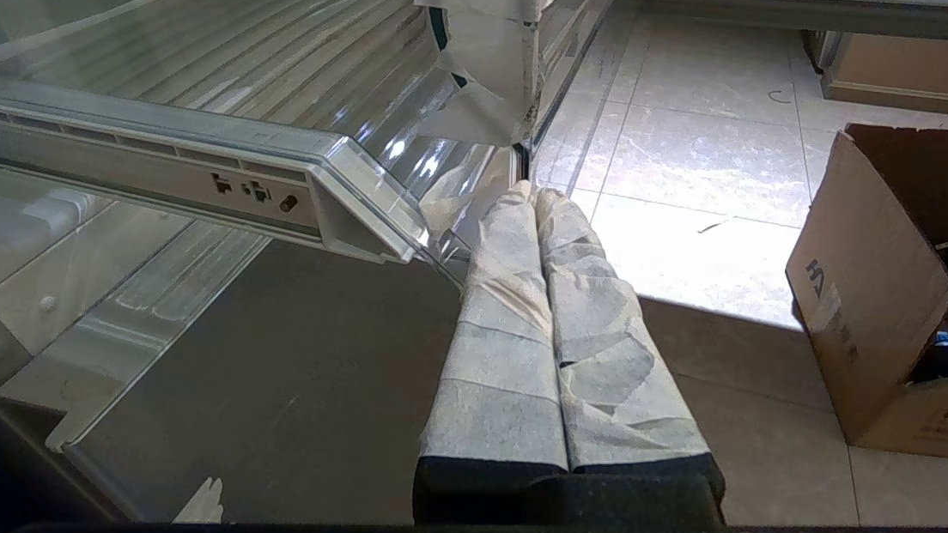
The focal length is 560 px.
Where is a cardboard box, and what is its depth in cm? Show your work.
Position in the image: (921, 189)
Edges: (910, 130), (910, 452)
Span in pixels = 452 - 130 = 322 px
Real span ≈ 56.9 cm
Distance from the camera = focal length · real span / span in pixels = 560 · 56.9 / 322 = 99.0 cm
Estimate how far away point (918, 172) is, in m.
1.065
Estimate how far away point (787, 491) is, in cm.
90.1
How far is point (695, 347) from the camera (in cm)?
112.4
